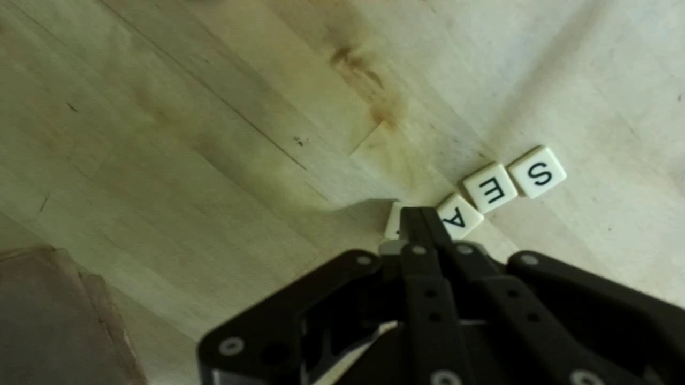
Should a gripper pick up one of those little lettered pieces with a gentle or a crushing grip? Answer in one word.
Gentle

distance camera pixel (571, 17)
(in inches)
6.1

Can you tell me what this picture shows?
A black gripper reaches over a pale wooden surface toward a short row of white letter tiles, with a brownish object at the lower left corner.

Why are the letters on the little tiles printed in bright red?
They aren't red; the letters are black.

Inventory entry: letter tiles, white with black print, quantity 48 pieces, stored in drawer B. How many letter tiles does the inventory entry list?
48 pieces

